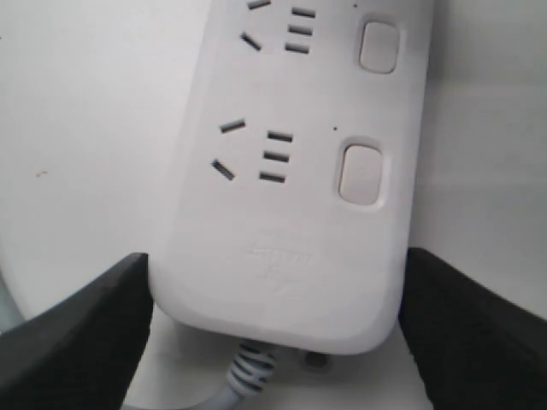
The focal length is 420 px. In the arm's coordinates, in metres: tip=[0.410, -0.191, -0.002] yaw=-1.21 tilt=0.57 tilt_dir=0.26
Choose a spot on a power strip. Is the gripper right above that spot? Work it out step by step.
Power strip: pixel (279, 248)
Spot straight below the gripper: (277, 297)
Gap right in the picture ≈ 0.000 m
Gap up in the picture ≈ 0.013 m
Picture right, in the arm's axes = (cos(yaw), sin(yaw)) = (cos(-1.21), sin(-1.21)) = (0.353, -0.936)
Picture up, in the arm's axes = (-sin(yaw), cos(yaw)) = (0.936, 0.353)
Move = gap right × picture right + gap up × picture up = 0.000 × (0.353, -0.936) + 0.013 × (0.936, 0.353) = (0.012, 0.005) m
Goal = tip + move = (0.410, -0.191) + (0.012, 0.005) = (0.422, -0.186) m
Distance to move = √(0.012² + 0.005²) = 0.013 m
Lined up (within 0.02 m)? 0.013 < 0.02, so yes
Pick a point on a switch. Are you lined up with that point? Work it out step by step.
Switch: pixel (361, 168)
Spot straight below the gripper: (277, 297)
Gap right in the picture ≈ 0.021 m
Gap up in the picture ≈ 0.034 m
Picture right, in the arm's axes = (cos(yaw), sin(yaw)) = (cos(-1.21), sin(-1.21)) = (0.353, -0.936)
Picture up, in the arm's axes = (-sin(yaw), cos(yaw)) = (0.936, 0.353)
Move = gap right × picture right + gap up × picture up = 0.021 × (0.353, -0.936) + 0.034 × (0.936, 0.353) = (0.039, -0.008) m
Goal = tip + move = (0.410, -0.191) + (0.039, -0.008) = (0.449, -0.199) m
Distance to move = √(0.039² + (-0.008)²) = 0.040 m
Lined up (within 0.02 m)? 0.040 ≥ 0.02, so no
